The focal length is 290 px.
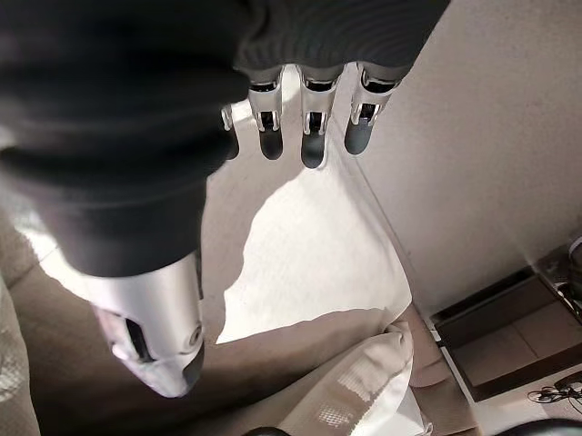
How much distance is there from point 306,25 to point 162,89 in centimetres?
4.0

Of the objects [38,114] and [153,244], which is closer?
[38,114]

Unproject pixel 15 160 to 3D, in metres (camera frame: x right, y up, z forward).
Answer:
(-0.055, 0.015, 0.060)

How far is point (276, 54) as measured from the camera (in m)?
0.08

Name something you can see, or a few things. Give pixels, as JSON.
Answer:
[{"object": "bed", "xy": [308, 253]}]

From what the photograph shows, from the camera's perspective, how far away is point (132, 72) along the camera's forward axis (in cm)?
5.5

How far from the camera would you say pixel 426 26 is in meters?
0.08

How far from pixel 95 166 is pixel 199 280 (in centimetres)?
5.2

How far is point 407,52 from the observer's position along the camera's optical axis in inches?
3.49

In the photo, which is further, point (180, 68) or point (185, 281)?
point (185, 281)

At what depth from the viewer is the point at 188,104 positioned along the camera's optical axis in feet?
0.22

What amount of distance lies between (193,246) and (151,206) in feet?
0.07

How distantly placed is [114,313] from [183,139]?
57 millimetres

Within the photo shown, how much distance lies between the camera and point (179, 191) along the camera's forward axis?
76 mm

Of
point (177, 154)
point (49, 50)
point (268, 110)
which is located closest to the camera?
point (49, 50)

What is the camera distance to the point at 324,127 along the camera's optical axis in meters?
0.18

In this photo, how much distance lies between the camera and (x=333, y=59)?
3.38 inches

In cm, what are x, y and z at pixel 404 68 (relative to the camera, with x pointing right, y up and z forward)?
(4.9, 6.4, 11.2)
